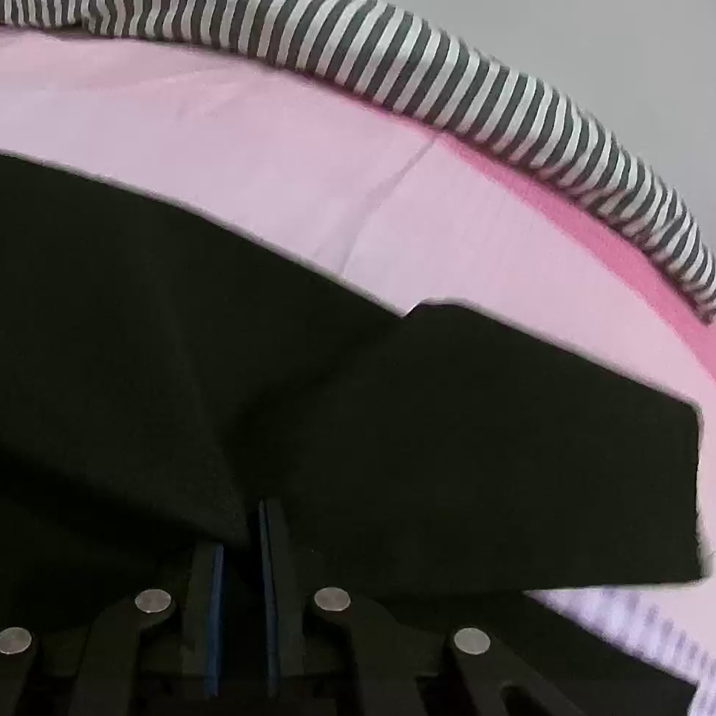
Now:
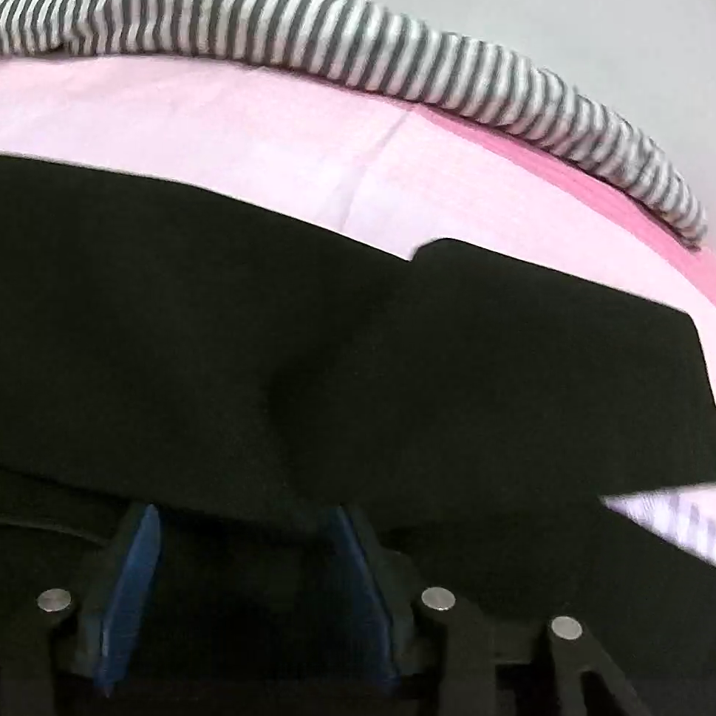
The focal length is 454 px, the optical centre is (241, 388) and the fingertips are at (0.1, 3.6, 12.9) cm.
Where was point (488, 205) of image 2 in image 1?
[501, 255]
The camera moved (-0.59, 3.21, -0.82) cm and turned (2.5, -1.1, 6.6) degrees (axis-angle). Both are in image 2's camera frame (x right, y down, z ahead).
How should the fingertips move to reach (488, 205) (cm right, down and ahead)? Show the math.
Same point in image 1: (501, 255)
Lens distortion: too large to triangulate
Depth by eye: about 25.7 cm
Right of the camera: about 16.8 cm
Down from the camera: about -12.5 cm
Offset = (right, down, depth) - fingertips = (16.8, -12.5, 25.7) - (0.1, 3.6, 12.9) = (16.7, -16.1, 12.8) cm
Would closing now pinch that exact spot? no
